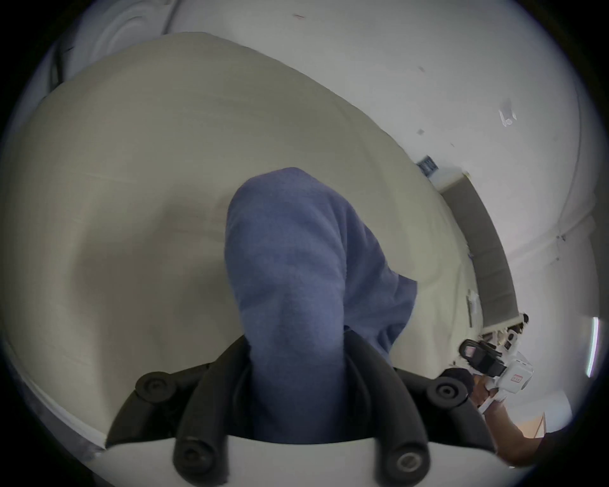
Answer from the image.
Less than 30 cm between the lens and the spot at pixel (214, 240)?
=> yes
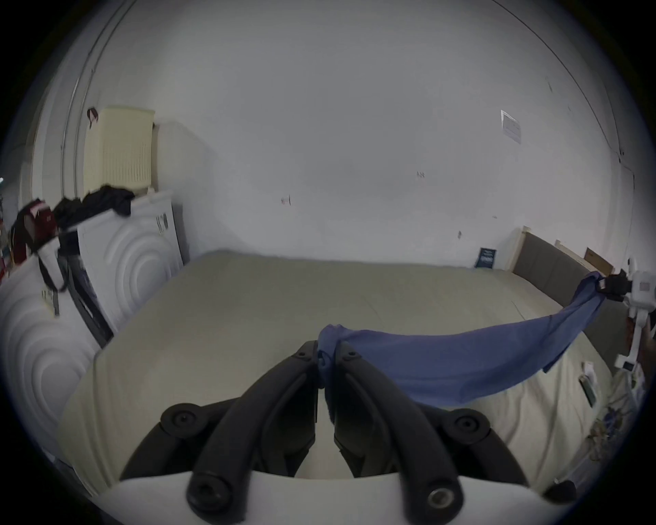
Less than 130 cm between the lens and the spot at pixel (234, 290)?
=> yes
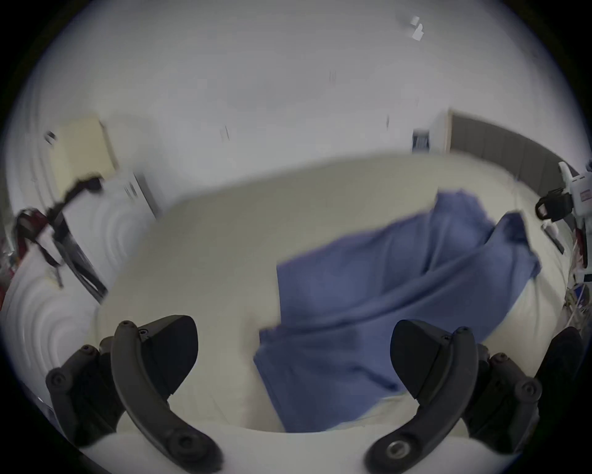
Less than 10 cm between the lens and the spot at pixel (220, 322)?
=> no
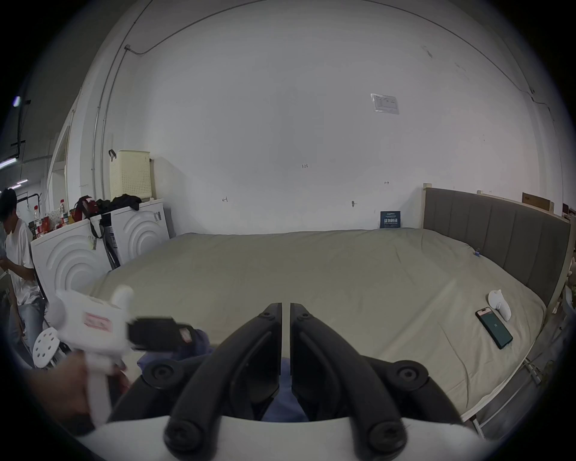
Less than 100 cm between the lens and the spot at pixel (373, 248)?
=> yes
